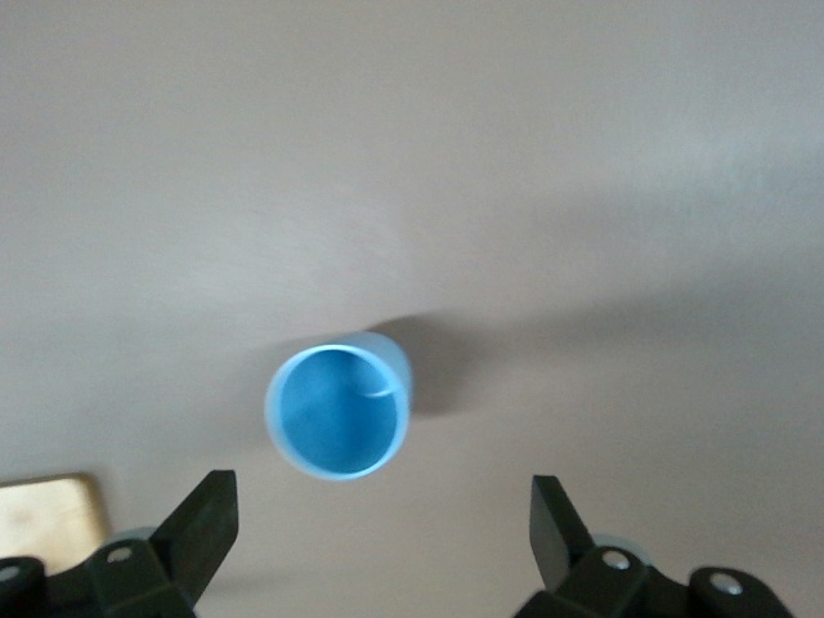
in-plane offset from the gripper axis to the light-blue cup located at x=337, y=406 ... 0.047 m left, then 0.021 m down
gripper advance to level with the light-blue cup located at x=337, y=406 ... 0.196 m
